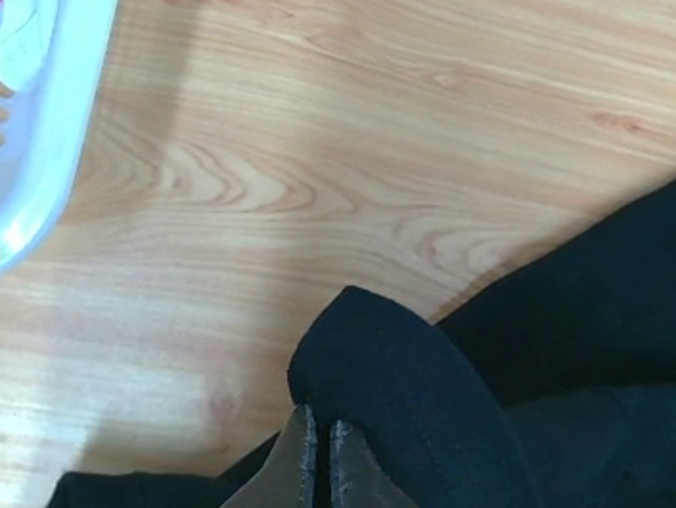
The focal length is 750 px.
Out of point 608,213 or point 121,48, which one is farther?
point 608,213

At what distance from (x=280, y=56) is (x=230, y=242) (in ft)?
0.258

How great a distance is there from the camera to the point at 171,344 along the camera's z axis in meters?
0.309

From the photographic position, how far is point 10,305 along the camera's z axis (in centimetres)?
29.9

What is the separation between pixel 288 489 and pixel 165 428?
22.2 centimetres

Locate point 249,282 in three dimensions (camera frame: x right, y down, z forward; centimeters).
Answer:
(-3.7, 1.2, 31.4)

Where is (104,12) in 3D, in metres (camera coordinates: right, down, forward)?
(-0.062, -0.064, 0.205)

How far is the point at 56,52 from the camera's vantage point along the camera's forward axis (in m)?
0.203

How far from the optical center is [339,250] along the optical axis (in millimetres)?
319

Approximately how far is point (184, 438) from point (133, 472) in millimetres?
26

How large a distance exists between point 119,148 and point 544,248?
0.609 ft

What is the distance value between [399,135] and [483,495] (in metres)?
0.205

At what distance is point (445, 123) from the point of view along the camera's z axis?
1.071 ft

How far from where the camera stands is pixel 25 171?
0.201 meters

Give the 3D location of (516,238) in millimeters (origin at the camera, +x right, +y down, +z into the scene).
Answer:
(78, -6, 331)

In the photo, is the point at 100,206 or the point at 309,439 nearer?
the point at 309,439

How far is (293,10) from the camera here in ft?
1.039

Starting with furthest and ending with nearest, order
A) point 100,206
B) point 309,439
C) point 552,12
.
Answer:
1. point 552,12
2. point 100,206
3. point 309,439

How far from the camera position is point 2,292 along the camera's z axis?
0.980 feet

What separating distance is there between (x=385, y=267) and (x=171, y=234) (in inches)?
3.58

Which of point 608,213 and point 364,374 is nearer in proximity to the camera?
point 364,374

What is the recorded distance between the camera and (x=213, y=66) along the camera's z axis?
312 millimetres

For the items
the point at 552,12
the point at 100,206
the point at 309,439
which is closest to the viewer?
the point at 309,439
